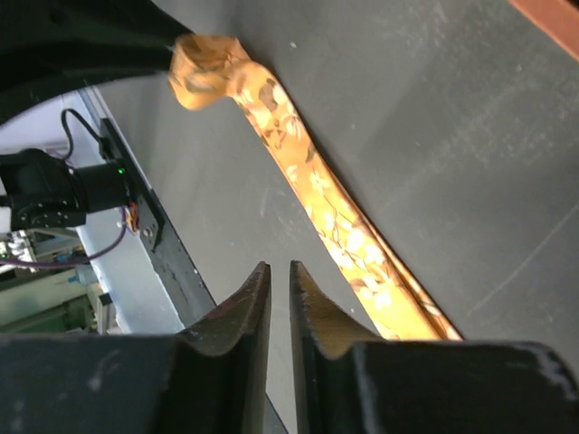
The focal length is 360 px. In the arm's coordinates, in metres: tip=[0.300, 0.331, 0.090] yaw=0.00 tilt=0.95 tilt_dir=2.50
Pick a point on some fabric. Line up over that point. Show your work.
Fabric: pixel (212, 68)
Where the gripper would land: (382, 224)
Offset right in the picture ~ -0.110 m
Offset up in the picture ~ 0.081 m
Picture right, in the arm's axes = (cos(yaw), sin(yaw)) = (cos(0.00), sin(0.00)) = (1.000, 0.000)
Picture up, in the arm's axes = (-sin(yaw), cos(yaw)) = (0.000, 1.000)
Move = offset right * picture right + offset up * picture up = -0.110 * (1.000, 0.000) + 0.081 * (0.000, 1.000) = (-0.110, 0.081) m
Target = tip + move = (0.300, 0.331) + (-0.110, 0.081) = (0.190, 0.412) m
Length of the move = sqrt((-0.110)**2 + 0.081**2) = 0.137 m
Lined up to begin with (within 0.02 m)? 0.137 >= 0.02, so no
